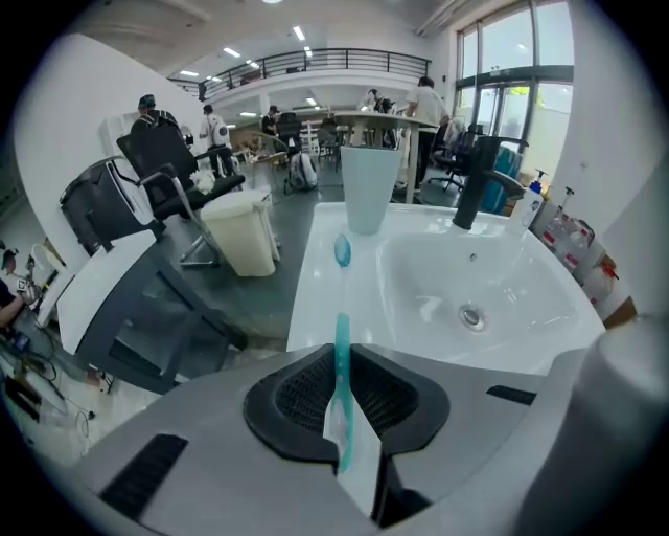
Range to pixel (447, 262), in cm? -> 25.7 cm or so.
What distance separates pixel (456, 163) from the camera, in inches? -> Close to 70.4 in.
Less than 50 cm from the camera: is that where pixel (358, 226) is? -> Yes.
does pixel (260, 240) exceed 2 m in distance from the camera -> No.
